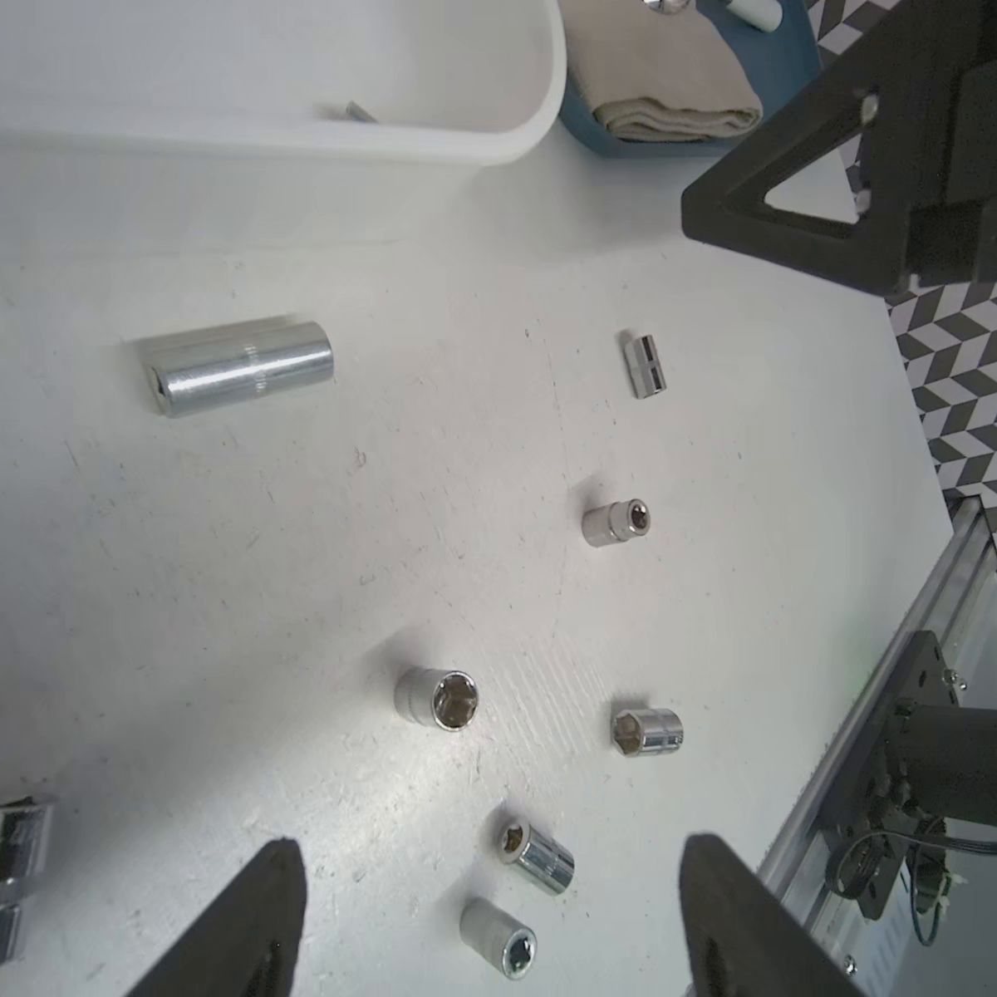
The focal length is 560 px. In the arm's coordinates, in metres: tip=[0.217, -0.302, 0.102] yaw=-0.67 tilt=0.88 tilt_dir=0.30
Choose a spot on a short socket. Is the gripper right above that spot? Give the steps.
Short socket: at (621, 521)
Going straight down, the gripper lands at: (295, 764)
Error right in the image ~ 0.121 m
Error up in the image ~ 0.078 m
Image right, in the arm's axes = (cos(yaw), sin(yaw)) = (cos(-0.67), sin(-0.67)) = (0.784, -0.621)
Image up, in the arm's axes = (-sin(yaw), cos(yaw)) = (0.621, 0.784)
Move = error right * image right + error up * image up = 0.121 * (0.784, -0.621) + 0.078 * (0.621, 0.784) = (0.143, -0.014) m
Goal = tip + move = (0.217, -0.302) + (0.143, -0.014) = (0.360, -0.316) m
Length of the move = sqrt(0.143**2 + (-0.014)**2) = 0.144 m
Lined up (within 0.02 m)? 0.144 >= 0.02, so no
